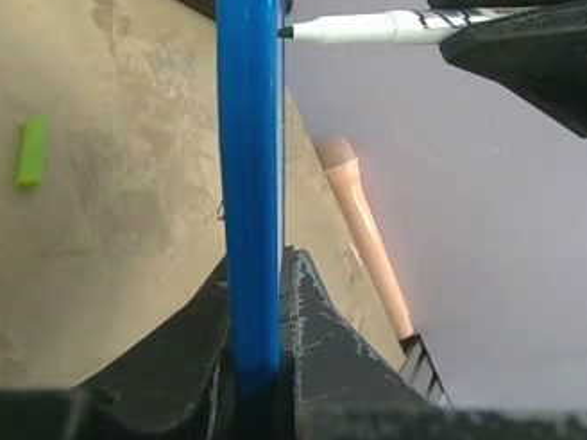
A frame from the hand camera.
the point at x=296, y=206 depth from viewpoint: 25.5 inches.
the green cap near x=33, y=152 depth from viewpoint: 13.9 inches.
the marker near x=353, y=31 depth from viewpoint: 7.3 inches.
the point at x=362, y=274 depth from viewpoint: 29.1 inches.
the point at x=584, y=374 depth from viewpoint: 29.1 inches.
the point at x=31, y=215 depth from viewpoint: 13.7 inches.
